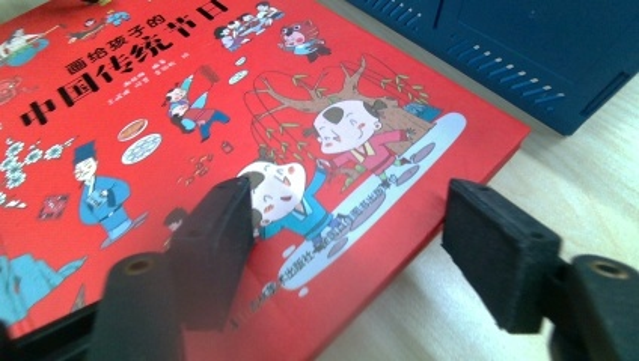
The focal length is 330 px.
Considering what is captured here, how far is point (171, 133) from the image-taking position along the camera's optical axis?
134 millimetres

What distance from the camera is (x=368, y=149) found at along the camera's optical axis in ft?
0.395

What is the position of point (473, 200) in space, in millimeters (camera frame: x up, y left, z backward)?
(-5, -38, -79)

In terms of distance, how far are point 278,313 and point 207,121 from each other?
87 millimetres

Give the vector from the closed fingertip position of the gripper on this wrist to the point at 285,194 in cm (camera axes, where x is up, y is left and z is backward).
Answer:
(0.3, 2.0, -0.3)

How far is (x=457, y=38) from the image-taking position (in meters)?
0.168

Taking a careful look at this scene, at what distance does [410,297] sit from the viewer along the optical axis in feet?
0.428

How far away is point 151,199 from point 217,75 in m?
0.063

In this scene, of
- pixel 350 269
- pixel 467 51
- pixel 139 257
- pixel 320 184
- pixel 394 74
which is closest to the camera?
pixel 139 257

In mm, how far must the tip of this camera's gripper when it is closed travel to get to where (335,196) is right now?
4

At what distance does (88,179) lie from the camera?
0.127 meters

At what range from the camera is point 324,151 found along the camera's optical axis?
122 mm

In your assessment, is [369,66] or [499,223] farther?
[369,66]

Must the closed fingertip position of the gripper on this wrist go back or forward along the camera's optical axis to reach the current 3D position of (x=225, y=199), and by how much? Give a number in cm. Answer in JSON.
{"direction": "back", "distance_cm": 3.1}

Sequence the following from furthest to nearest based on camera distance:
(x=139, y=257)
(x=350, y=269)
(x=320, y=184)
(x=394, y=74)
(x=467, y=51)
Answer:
1. (x=467, y=51)
2. (x=394, y=74)
3. (x=320, y=184)
4. (x=350, y=269)
5. (x=139, y=257)

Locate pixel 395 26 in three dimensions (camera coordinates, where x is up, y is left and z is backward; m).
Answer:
(0.093, -0.047, -0.196)

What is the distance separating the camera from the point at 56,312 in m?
0.087

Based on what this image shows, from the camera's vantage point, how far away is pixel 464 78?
7.01 inches

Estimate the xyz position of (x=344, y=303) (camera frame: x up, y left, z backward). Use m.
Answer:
(-0.031, -0.007, -0.082)

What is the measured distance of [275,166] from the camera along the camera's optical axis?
12.1 centimetres

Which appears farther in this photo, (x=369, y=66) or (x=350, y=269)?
(x=369, y=66)

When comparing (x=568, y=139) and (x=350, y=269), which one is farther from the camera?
(x=568, y=139)

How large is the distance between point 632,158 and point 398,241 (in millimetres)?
136

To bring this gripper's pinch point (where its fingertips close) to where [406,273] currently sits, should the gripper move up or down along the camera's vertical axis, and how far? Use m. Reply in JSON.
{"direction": "down", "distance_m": 0.030}

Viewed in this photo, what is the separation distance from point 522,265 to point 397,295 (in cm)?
7.3
